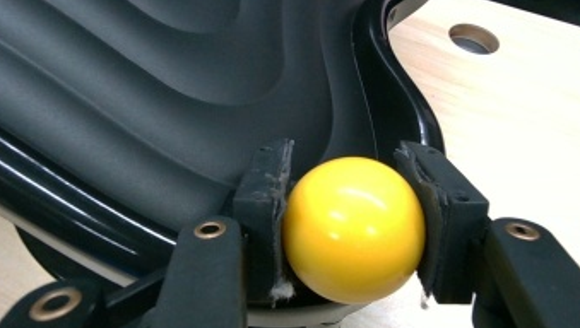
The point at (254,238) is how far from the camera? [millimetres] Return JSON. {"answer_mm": 75}
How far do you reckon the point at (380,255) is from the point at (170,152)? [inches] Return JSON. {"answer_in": 2.5}
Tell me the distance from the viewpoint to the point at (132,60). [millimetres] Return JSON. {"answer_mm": 117}
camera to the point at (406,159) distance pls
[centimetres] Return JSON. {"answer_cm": 9.5}
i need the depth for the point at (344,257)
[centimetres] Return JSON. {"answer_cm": 7.7}
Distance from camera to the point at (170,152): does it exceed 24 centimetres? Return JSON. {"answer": false}
